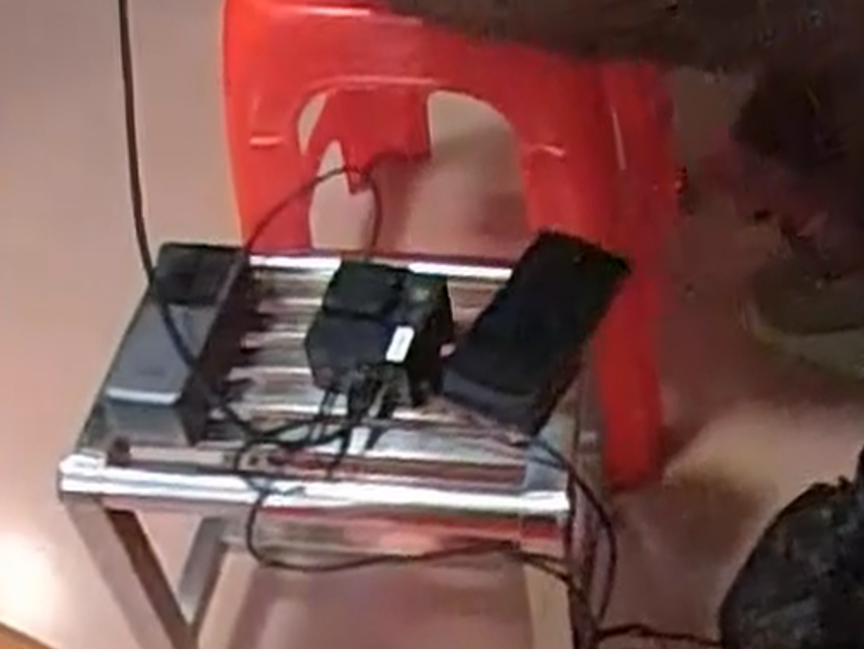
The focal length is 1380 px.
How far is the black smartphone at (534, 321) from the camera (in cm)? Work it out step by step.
Edge pixels: (578, 236), (486, 419)
Physical size across the view: about 13.8 cm
Size in the image = sqrt((578 - 486)^2 + (419 - 236)^2) = 205 px
Depth = focal length * physical size / size in the image = 1380 * 13.8 / 205 = 92.9 cm
